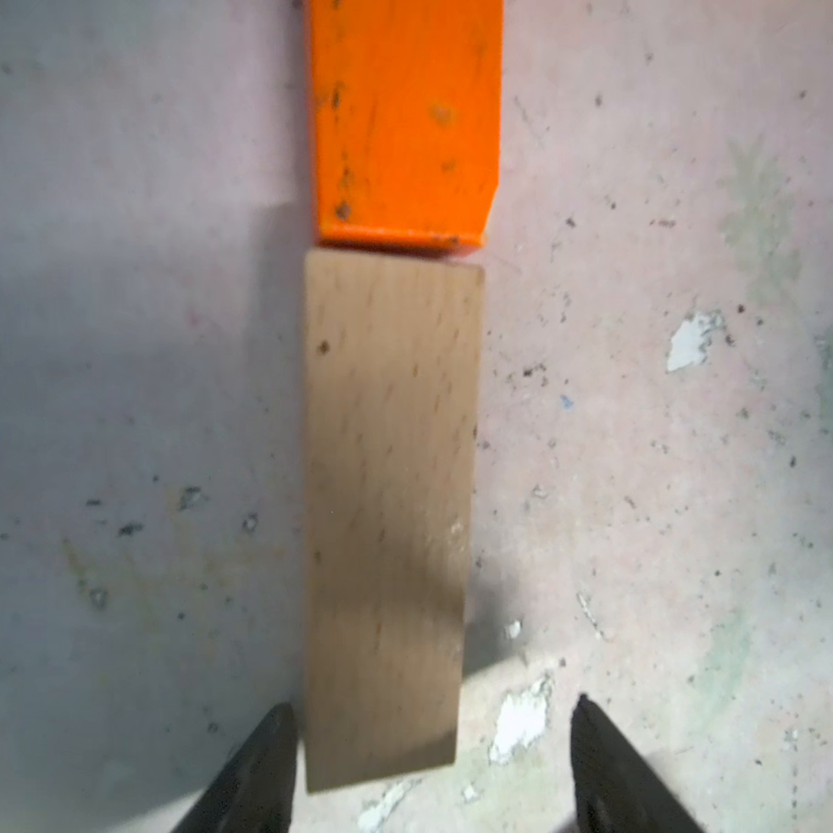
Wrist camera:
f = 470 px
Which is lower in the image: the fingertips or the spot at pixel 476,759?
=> The spot at pixel 476,759 is lower in the image.
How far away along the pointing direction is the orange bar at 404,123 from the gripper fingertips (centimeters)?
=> Moving straight along its axis, the tool tip reaches the level of the orange bar at 404,123 after 1.7 centimeters.
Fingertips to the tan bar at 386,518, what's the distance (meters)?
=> The tan bar at 386,518 lies roughly 0.043 meters from the fingertips.
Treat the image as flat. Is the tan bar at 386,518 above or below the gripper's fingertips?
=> In the image, the tan bar at 386,518 is above the gripper's fingertips.
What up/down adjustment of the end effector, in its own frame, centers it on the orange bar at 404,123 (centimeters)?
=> The up/down move of the end effector in its own frame that lines it up with the orange bar at 404,123 is 9.6 centimeters up.
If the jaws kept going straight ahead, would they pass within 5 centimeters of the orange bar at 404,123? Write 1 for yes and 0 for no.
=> 0
